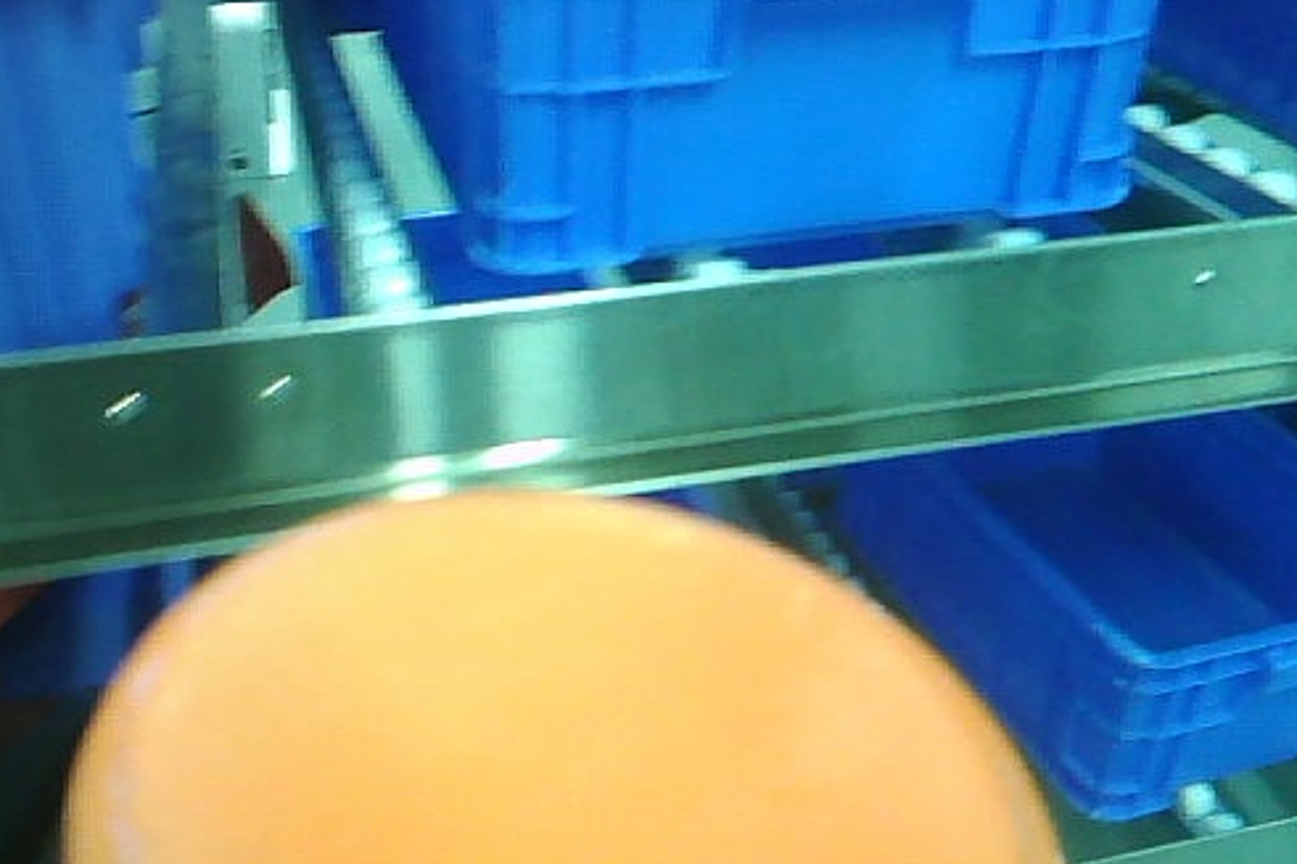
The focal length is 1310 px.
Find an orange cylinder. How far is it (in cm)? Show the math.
Location: (490, 788)
Edge pixels: (72, 788), (1034, 788)
Apparent size = 1034 − 72 = 962 px
Real size ≈ 6.2 cm
Depth = focal length × real size ÷ apparent size = 1310 × 6.2 ÷ 962 = 8.4 cm
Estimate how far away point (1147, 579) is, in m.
1.101
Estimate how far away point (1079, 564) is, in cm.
112.2
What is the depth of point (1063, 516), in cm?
116.7
